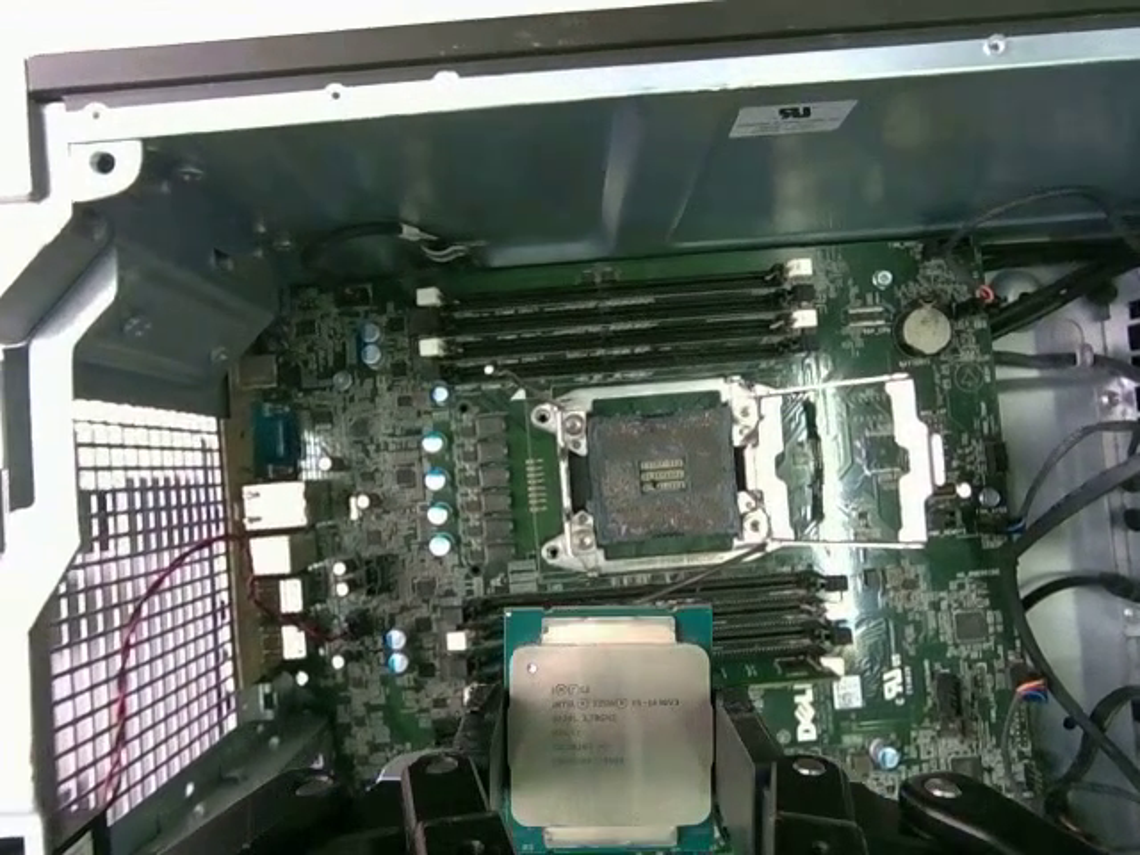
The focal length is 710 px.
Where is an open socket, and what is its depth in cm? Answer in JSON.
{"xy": [659, 478], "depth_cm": 28.8}
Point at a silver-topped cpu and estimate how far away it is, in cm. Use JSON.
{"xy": [610, 734], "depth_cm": 14.8}
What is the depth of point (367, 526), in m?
0.290
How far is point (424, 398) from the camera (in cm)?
29.2
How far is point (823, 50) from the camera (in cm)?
14.5
